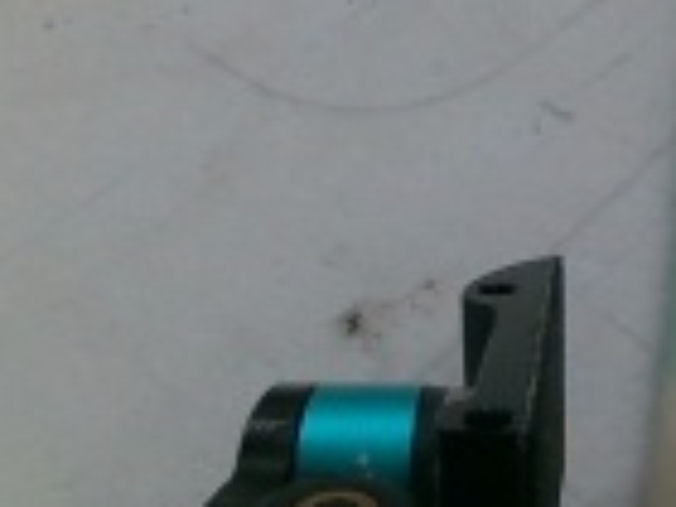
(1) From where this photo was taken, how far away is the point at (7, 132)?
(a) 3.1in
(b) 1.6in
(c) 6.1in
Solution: c
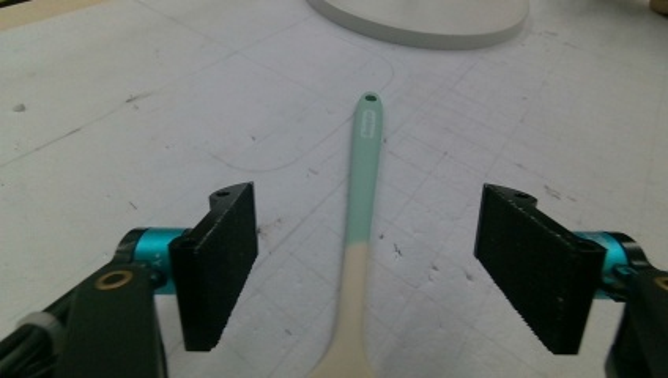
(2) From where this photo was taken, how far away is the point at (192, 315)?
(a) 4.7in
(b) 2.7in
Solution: b
